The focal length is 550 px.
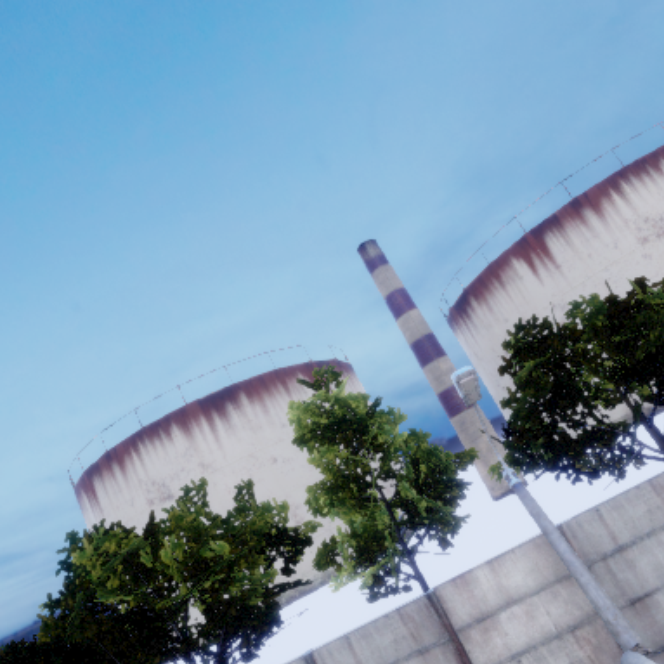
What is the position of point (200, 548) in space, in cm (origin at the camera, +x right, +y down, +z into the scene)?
(-339, 561, 1351)

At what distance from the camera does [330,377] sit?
19.1 meters

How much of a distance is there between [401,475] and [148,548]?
8.17m

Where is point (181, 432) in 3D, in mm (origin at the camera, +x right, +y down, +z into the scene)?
(-21676, 14840, 77041)

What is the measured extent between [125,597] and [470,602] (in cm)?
837

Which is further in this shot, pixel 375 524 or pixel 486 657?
pixel 375 524

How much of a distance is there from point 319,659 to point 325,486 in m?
6.74

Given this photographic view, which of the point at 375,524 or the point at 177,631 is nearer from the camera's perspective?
the point at 177,631

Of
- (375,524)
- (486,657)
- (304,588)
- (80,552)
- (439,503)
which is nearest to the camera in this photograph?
(486,657)

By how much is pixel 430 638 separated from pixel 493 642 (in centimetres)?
125

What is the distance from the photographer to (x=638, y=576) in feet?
35.7

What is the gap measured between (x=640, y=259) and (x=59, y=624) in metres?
81.3

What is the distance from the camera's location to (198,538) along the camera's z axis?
14144 mm

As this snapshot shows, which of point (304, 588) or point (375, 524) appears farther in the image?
point (304, 588)

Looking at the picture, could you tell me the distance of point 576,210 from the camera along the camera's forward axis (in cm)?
8082

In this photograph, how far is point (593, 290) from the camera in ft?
260

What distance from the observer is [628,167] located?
79432 millimetres

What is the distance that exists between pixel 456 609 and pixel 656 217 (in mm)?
79823

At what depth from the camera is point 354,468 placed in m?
17.6

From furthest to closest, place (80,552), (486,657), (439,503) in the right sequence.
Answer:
(439,503) → (80,552) → (486,657)

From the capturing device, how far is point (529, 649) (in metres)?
10.7

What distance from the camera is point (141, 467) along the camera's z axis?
252ft

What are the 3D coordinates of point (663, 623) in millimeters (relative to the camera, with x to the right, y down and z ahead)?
(6450, 5769, 10594)
